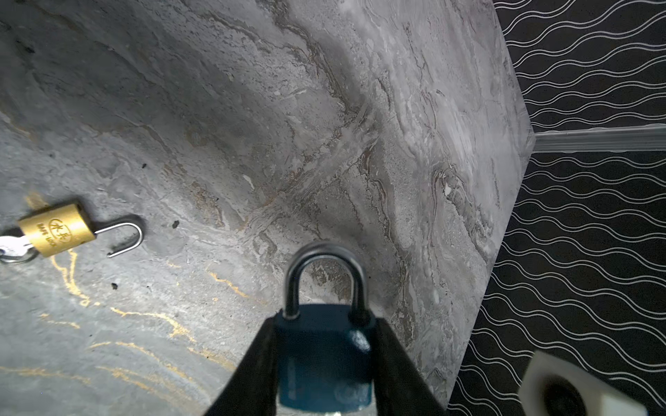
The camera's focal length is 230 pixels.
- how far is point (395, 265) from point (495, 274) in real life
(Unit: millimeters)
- approx. 414 millimeters
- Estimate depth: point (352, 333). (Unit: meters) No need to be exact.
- approx. 0.08 meters
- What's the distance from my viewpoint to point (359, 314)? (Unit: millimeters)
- approx. 84 millimeters
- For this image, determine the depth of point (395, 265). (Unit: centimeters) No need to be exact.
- approx. 34 centimeters
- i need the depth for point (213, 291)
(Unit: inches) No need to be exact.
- approx. 8 inches
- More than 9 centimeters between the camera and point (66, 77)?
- yes
